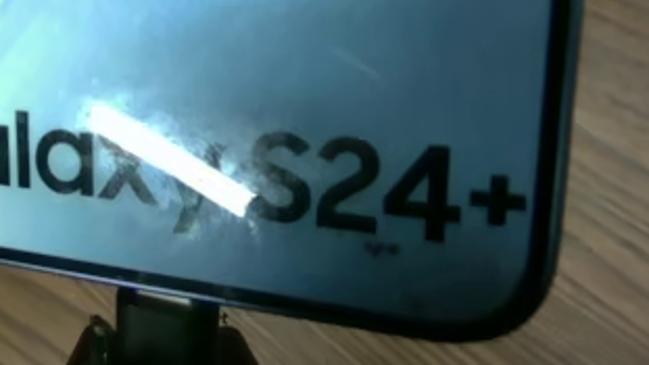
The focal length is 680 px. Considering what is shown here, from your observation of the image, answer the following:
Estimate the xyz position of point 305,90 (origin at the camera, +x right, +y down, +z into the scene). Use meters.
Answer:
(-0.002, -0.010, 0.073)

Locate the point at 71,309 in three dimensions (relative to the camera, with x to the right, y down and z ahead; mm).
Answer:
(-102, 52, 267)

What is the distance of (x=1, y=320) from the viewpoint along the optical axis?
271 millimetres

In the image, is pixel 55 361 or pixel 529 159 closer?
pixel 529 159

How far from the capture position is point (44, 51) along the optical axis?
74mm

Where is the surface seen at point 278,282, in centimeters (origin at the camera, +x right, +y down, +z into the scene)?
(-0.5, 1.1, 7.9)

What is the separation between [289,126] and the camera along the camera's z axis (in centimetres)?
7.4

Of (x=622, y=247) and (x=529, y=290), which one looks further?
(x=622, y=247)

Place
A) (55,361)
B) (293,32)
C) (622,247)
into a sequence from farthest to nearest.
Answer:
(55,361) > (622,247) > (293,32)

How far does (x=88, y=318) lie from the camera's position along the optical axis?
0.871 ft

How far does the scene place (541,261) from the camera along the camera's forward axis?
0.077 meters

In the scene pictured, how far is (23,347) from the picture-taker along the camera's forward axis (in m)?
0.269

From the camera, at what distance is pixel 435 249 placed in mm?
76

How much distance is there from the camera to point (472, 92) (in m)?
0.072

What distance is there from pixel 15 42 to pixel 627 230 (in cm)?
21.3

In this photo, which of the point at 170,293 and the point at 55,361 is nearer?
the point at 170,293

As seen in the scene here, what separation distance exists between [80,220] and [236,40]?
0.029 meters

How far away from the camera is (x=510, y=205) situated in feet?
0.245

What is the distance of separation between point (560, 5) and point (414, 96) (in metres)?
0.016

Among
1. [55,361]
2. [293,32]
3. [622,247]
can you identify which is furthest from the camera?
[55,361]
